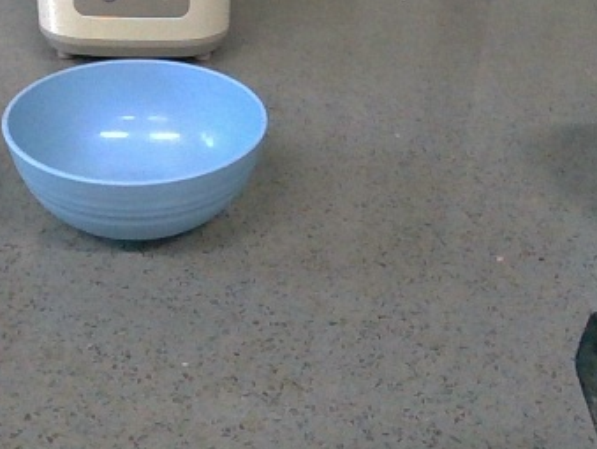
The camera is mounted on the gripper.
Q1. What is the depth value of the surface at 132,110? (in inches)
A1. Roughly 16.3 inches from the viewpoint.

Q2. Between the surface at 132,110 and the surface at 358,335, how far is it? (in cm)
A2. Straight line: 19.4 centimetres.

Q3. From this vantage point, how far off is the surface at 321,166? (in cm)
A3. Around 44.8 centimetres.

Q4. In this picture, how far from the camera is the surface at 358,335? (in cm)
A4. Roughly 32.5 centimetres from the viewpoint.

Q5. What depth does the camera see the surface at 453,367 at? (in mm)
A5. Roughly 315 millimetres.

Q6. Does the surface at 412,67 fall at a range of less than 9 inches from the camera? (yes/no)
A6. No.

